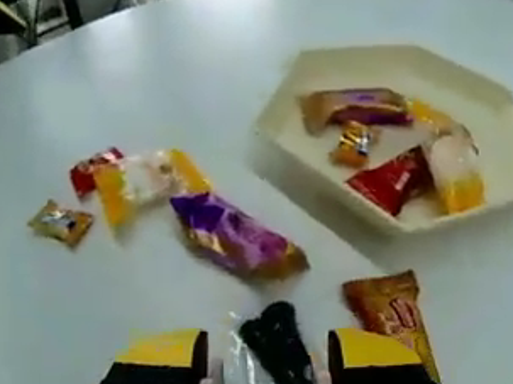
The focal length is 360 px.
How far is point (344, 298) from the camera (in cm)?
16.5
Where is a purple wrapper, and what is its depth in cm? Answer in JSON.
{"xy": [220, 229], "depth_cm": 17.5}
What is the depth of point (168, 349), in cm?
8.4
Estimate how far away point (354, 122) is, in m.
0.247
